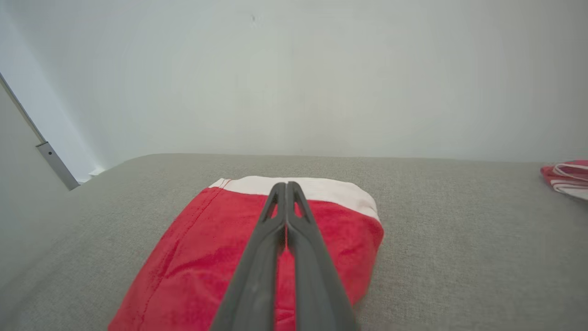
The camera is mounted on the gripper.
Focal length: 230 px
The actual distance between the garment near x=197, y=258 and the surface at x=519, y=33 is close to 56.4 cm.
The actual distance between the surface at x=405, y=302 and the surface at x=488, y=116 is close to 44.5 cm.
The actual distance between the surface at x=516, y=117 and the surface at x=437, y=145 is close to 13.7 cm.
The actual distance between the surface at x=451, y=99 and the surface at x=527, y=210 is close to 30.8 cm.
